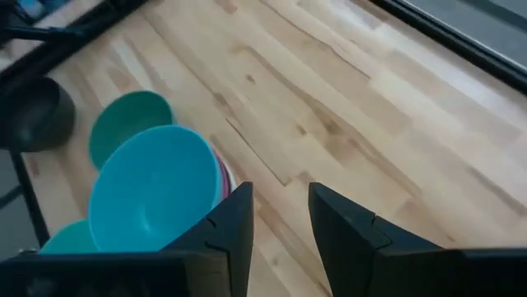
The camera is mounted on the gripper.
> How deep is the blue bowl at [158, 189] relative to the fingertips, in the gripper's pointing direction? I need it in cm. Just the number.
19.2
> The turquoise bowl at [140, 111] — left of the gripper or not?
yes
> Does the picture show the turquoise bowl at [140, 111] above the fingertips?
yes
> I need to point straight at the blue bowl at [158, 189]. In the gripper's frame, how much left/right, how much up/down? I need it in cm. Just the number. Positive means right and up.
[-13.7, -10.7]
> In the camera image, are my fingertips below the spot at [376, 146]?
yes
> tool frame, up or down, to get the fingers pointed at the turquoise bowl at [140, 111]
down
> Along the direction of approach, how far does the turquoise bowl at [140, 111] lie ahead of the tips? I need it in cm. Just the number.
36.7
